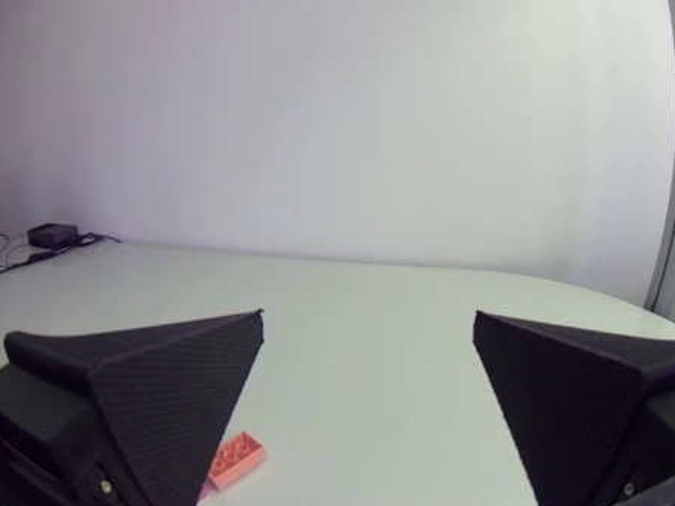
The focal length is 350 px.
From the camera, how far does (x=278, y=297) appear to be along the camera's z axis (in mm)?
640

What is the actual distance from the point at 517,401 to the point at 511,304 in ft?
1.884

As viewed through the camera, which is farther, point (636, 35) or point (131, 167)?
point (131, 167)

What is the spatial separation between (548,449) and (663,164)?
0.968m

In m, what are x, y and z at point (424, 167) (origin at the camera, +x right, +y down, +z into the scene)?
(0.187, -0.184, 0.716)

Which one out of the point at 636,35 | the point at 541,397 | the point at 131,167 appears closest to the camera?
the point at 541,397

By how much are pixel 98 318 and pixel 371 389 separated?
50.5cm

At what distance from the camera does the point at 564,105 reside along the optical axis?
0.598m

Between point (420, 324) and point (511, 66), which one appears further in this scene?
point (511, 66)

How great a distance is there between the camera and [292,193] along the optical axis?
0.795 m

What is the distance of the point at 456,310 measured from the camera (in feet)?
1.893

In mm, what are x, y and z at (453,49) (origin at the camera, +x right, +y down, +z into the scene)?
(238, -430, 611)

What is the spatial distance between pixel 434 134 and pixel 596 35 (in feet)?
1.617

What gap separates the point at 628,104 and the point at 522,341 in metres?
0.880

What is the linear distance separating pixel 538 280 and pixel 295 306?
20.51 inches

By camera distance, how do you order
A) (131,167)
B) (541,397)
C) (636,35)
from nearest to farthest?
1. (541,397)
2. (636,35)
3. (131,167)

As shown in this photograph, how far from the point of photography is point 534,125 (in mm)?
632

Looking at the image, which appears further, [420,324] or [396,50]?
[396,50]

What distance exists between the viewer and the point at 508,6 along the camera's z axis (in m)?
0.545

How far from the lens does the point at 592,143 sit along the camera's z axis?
61.0 centimetres

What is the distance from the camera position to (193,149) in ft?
2.641

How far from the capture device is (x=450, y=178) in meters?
0.713

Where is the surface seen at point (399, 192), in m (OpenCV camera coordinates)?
(0.135, -0.134, 0.746)
